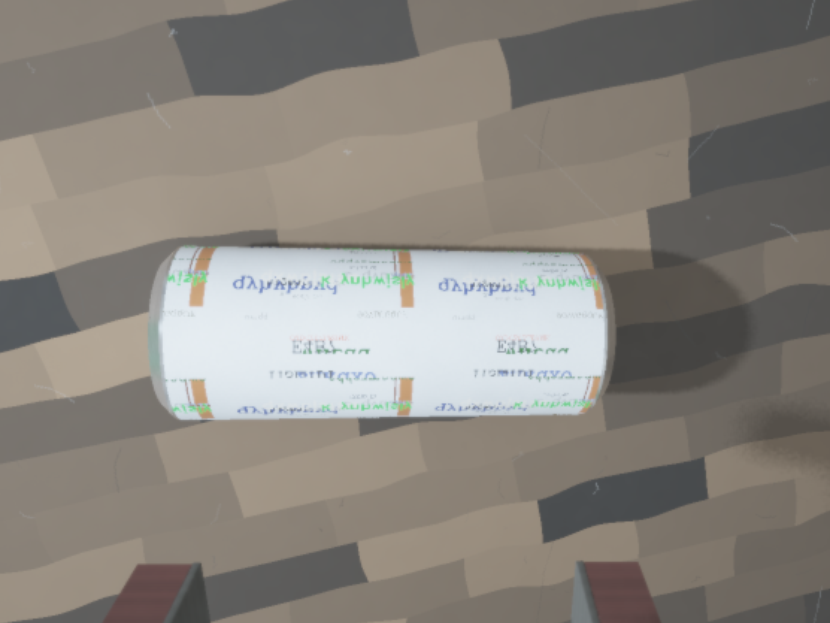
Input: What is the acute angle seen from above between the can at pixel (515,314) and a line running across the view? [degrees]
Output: Around 2°
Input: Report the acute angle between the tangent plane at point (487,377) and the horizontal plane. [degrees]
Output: Around 9°
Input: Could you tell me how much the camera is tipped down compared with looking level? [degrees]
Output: Around 71°
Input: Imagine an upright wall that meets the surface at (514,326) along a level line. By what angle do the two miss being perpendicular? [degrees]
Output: Around 25°
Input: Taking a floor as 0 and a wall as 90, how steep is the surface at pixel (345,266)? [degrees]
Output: Around 69°
